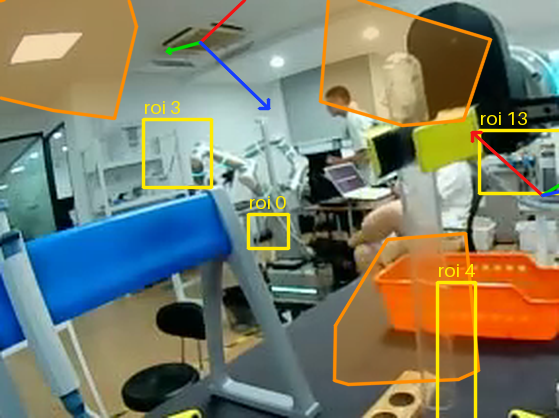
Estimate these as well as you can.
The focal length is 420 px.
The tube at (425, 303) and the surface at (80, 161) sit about 5.0 m from each other.
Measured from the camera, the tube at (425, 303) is 0.2 m away.
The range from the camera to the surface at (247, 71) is 5.7 m.
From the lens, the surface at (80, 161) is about 4.5 m away.
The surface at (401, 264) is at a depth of 0.7 m.
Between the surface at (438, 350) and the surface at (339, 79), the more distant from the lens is the surface at (339, 79).
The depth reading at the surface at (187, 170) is 5.4 m.
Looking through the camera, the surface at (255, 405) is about 0.5 m away.
